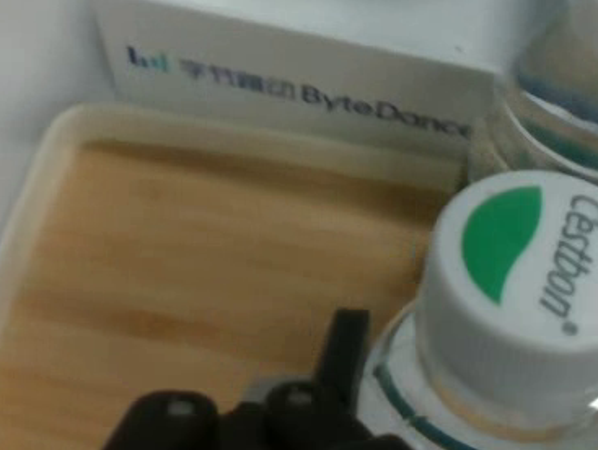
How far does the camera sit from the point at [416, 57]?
14.4 inches

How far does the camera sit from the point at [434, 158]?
16.5 inches

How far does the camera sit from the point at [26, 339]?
15.7 inches

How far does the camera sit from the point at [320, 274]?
16.1 inches

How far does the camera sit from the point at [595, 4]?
9.4 inches

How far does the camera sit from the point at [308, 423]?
5.1 inches

